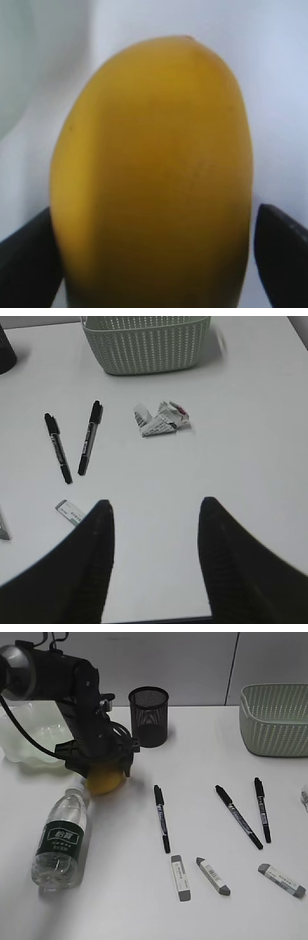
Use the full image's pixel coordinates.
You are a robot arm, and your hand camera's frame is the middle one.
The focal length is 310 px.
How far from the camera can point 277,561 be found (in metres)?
0.079

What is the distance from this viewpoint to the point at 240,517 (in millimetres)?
357

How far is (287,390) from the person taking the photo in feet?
1.541

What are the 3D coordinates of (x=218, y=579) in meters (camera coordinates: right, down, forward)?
(0.019, 0.032, 0.094)

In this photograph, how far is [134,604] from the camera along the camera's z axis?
317 mm

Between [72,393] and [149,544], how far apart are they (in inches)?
11.52

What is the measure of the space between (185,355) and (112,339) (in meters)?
0.116

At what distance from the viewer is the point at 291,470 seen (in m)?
0.387

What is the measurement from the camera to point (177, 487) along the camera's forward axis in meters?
0.389

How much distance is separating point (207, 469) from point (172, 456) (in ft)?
0.166

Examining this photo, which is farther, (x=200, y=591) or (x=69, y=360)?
(x=69, y=360)

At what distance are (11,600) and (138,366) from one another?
1.592 ft

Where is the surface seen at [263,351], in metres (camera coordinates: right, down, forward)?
(0.189, -0.203, 0.532)

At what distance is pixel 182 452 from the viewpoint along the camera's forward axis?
420mm

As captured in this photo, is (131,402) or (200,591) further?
(131,402)

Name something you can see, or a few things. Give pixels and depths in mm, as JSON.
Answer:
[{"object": "waste paper", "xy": [160, 418], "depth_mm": 435}, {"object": "basket", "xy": [147, 345], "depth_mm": 471}, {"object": "pens", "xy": [57, 448], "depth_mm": 435}, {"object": "eraser", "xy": [72, 513], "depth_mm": 370}]

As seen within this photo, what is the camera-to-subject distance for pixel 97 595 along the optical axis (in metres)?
0.096

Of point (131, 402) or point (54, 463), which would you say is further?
point (131, 402)
